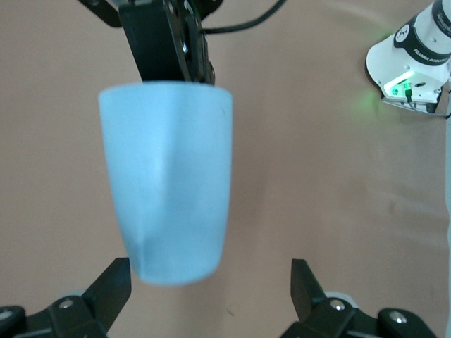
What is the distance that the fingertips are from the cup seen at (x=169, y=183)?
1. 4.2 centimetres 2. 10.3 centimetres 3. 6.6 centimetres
3
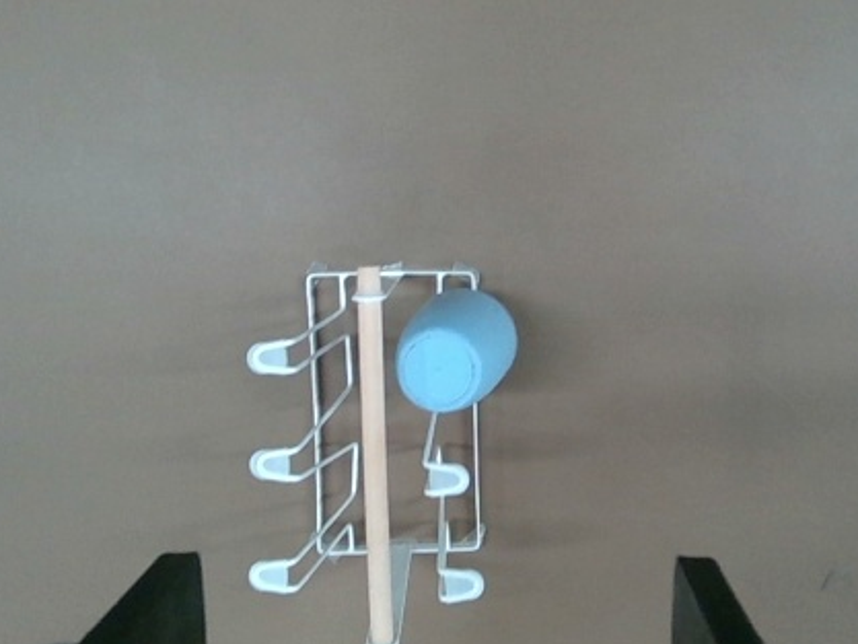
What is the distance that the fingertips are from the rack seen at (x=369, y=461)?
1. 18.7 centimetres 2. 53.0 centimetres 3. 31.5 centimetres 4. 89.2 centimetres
3
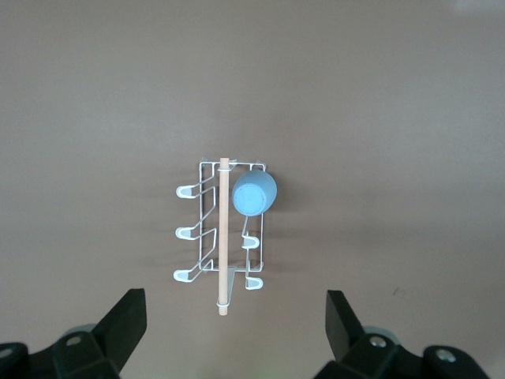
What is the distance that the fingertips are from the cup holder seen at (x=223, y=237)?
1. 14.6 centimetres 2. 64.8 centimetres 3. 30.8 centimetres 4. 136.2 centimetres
3
